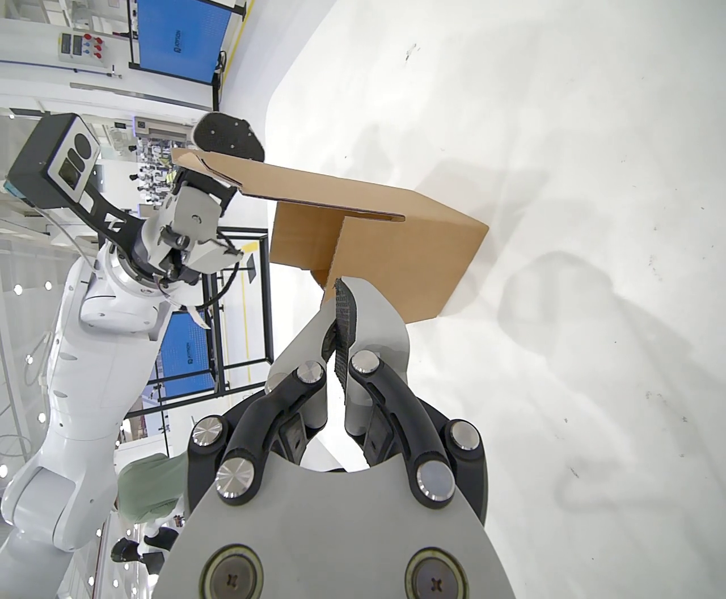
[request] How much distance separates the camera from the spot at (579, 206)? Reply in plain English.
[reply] It's 136 millimetres away.
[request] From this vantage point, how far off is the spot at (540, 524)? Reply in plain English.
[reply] Maybe 160 millimetres.
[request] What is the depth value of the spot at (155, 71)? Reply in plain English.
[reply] About 3286 millimetres.
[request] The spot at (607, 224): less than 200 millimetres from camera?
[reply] yes
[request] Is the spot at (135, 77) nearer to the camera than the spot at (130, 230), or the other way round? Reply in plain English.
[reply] The spot at (130, 230) is nearer.
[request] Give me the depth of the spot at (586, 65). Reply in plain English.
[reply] 124 millimetres.
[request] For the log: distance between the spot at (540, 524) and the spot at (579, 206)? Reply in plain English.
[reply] Looks like 197 millimetres.
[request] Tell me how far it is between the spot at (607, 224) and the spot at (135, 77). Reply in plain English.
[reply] The distance is about 4940 millimetres.
